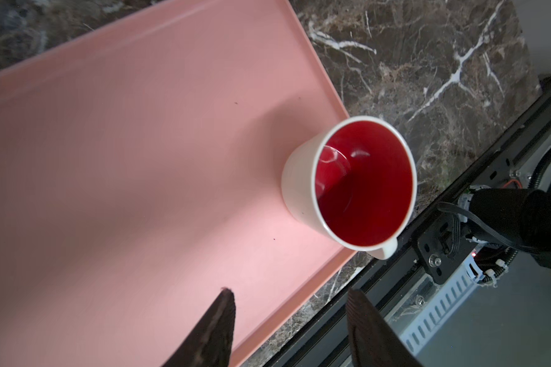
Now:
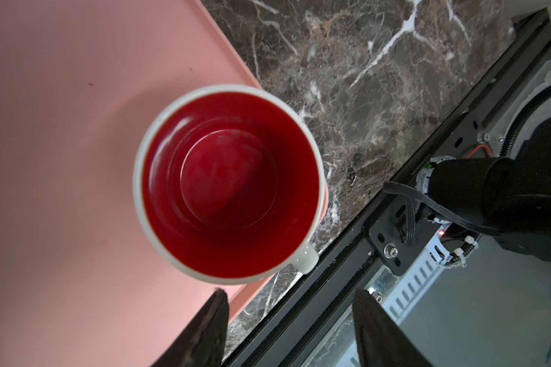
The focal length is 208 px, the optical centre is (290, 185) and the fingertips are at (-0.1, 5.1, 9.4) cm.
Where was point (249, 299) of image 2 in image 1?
[321, 284]
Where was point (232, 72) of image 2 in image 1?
[326, 103]
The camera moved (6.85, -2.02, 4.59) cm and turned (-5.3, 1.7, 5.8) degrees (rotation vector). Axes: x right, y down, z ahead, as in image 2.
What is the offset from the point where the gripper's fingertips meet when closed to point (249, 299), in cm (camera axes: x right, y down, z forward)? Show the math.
Match in image 1: (321, 284)
Lens distortion: small
Corrected for the turn = (321, 284) rotated by (5.3, -1.7, -5.8) degrees = (322, 258)
Shift in x = 322 - 249 = 73 px
Pixels from centre = 322 - 290 = 32 px
Depth = (focal length * move right - pixels from centre * move ahead) / shift = (208 * 6.85 - 32 * 4.59) / 73 = (1424.8 - 146.88) / 73 = 1277.92 / 73 = 17.5 cm
Right of the camera ≈ -3.5 cm
Down from the camera ≈ 9.1 cm
Offset = (right, down, depth) - fingertips = (-3.5, 9.1, 17.5) - (-0.1, 5.1, 9.4) = (-3.4, 4.0, 8.1) cm
Between the fingers? no
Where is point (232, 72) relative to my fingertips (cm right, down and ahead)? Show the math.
Match in image 1: (326, 103)
Lens distortion: small
Corrected for the turn = (326, 103) rotated by (5.3, -1.7, -5.8) degrees = (311, 77)
Shift in x = 311 - 232 = 79 px
Pixels from centre = 311 - 290 = 21 px
Depth = (focal length * move right - pixels from centre * move ahead) / shift = (208 * 6.85 - 21 * 4.59) / 79 = (1424.8 - 96.39) / 79 = 1328.41 / 79 = 16.8 cm
Right of the camera ≈ -4.7 cm
Down from the camera ≈ -8.6 cm
Offset = (right, down, depth) - fingertips = (-4.7, -8.6, 16.8) - (-0.1, 5.1, 9.4) = (-4.6, -13.7, 7.4) cm
Between the fingers? no
